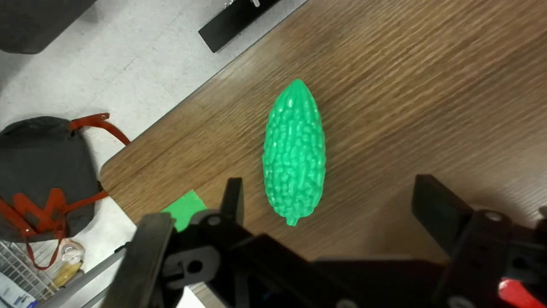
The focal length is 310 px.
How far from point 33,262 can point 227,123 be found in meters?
1.123

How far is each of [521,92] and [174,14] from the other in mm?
849

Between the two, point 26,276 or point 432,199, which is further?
point 26,276

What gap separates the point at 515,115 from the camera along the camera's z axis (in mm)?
215

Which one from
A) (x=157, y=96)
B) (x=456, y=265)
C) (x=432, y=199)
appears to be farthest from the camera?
(x=157, y=96)

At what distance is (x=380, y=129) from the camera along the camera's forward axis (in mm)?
224

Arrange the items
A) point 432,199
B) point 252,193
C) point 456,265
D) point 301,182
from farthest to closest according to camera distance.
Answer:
1. point 252,193
2. point 301,182
3. point 432,199
4. point 456,265

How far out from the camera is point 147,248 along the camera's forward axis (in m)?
0.098

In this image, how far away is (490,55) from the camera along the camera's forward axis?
0.206 meters

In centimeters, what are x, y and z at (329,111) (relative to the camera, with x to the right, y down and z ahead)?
(4.0, -3.1, 22.4)

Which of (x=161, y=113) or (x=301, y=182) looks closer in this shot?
(x=301, y=182)

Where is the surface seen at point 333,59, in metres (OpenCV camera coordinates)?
(0.040, -0.065, 0.214)

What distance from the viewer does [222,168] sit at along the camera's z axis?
0.793 ft

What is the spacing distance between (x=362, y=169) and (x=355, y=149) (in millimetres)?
16

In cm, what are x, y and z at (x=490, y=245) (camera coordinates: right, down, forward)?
(6.5, 2.7, 9.4)

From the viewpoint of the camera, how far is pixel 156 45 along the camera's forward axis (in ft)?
2.889

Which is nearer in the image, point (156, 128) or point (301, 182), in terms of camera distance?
point (301, 182)

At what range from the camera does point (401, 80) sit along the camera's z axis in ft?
0.704

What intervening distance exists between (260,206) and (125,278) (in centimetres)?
16.4

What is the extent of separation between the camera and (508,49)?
0.204m

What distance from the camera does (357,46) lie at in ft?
0.692

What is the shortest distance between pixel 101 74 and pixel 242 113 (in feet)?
2.820

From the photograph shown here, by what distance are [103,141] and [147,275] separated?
1008mm
